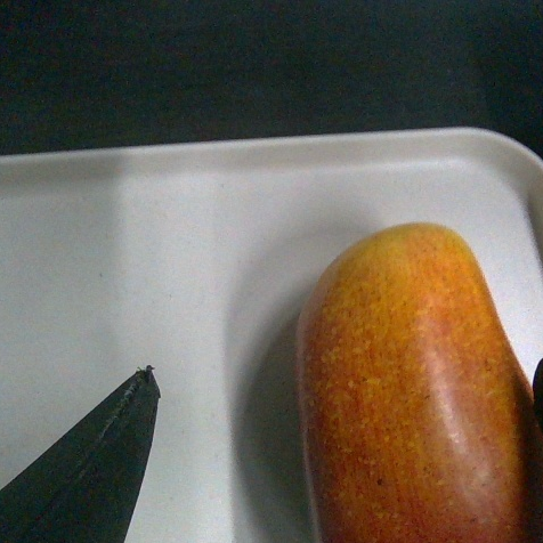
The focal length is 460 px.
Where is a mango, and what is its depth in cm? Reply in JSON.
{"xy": [415, 388], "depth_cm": 9.2}
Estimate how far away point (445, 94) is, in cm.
18.6
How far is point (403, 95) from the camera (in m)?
0.18
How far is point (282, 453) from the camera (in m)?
0.14
